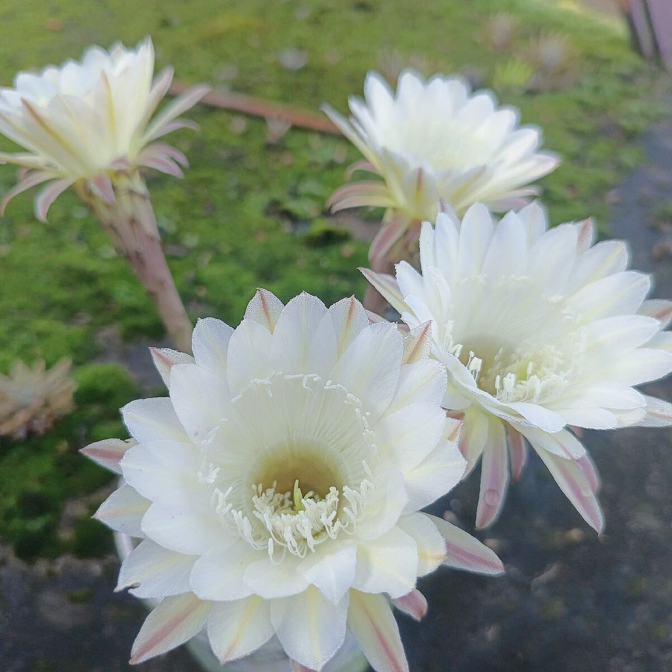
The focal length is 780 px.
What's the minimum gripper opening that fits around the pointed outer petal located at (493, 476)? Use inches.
0.4

